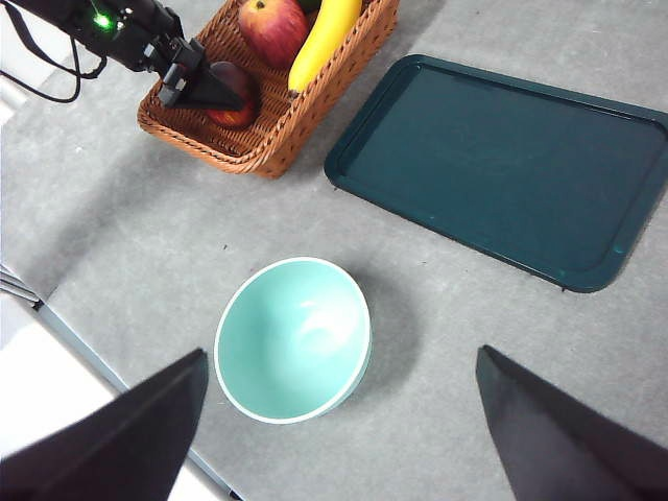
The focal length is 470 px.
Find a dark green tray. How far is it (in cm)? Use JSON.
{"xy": [544, 176], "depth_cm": 37.9}
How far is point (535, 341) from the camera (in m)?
0.331
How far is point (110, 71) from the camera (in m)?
0.665
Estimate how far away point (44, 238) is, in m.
0.551
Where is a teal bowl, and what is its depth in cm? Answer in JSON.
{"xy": [293, 339], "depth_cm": 38.9}
